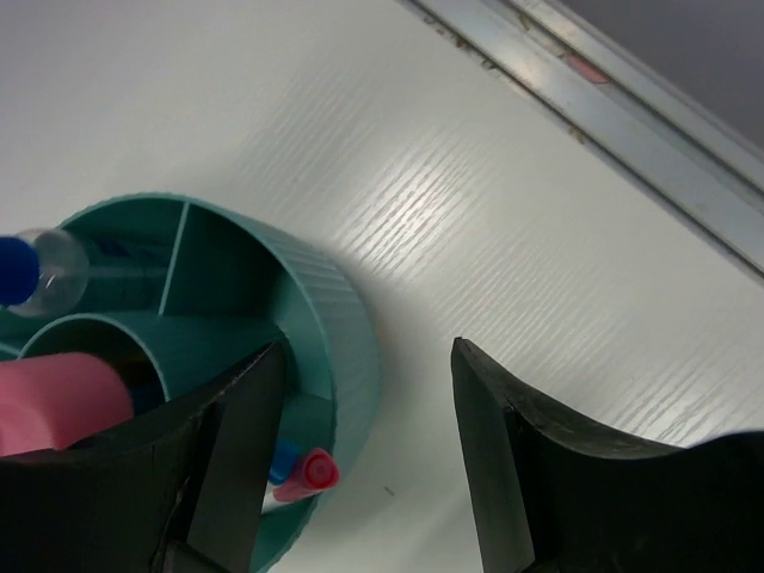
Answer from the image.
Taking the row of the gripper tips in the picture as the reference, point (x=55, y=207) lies above it.
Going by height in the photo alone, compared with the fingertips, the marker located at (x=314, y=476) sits lower.
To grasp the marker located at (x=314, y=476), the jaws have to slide left.
